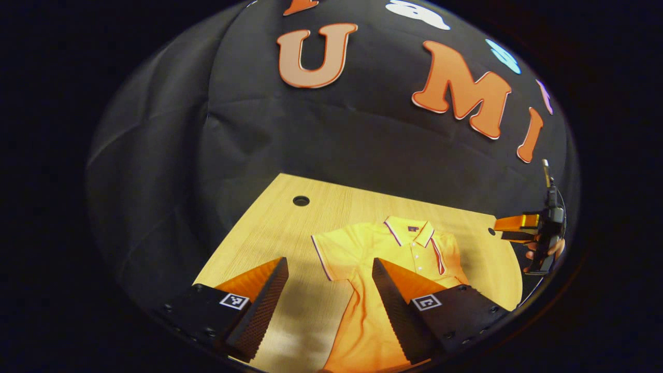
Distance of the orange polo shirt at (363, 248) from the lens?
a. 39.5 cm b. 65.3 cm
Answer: a
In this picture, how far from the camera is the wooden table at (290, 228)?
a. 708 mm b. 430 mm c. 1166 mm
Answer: b
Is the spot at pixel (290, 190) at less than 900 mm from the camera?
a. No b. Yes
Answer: b
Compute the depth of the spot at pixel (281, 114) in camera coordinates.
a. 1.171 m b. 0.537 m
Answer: b
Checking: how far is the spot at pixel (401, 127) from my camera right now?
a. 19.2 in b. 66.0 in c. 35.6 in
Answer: a
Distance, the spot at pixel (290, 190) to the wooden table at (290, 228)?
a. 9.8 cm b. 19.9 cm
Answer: b
